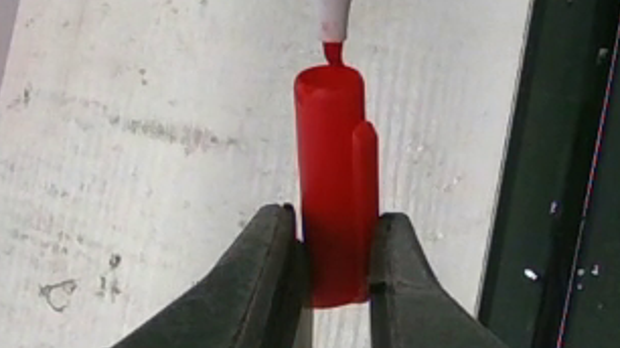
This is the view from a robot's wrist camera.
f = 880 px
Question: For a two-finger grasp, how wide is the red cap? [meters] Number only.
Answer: 0.012

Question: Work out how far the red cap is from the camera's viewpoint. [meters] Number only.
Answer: 0.130

